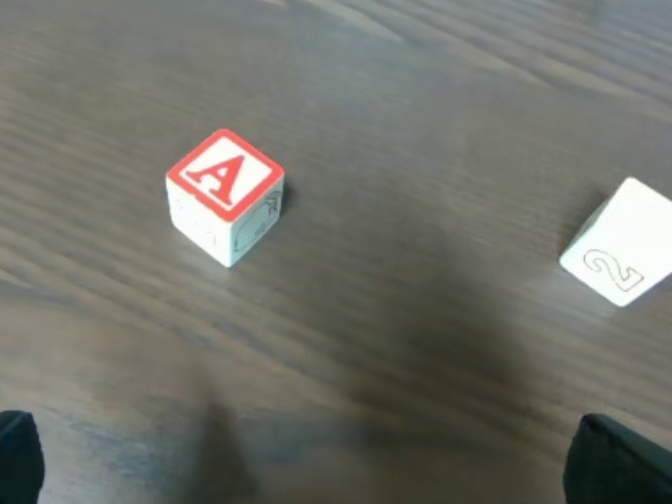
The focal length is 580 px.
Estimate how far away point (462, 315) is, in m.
0.21
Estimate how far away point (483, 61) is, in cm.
28.5
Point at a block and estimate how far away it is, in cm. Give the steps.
Pixel: (626, 248)
Edge pixels: (598, 290), (664, 198)
Apparent size = sqrt((664 - 598)^2 + (290 - 198)^2) = 113 px
True size: about 4.1 cm
Depth = focal length * true size / apparent size = 580 * 4.1 / 113 = 21.0 cm
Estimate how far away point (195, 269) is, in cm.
21.0
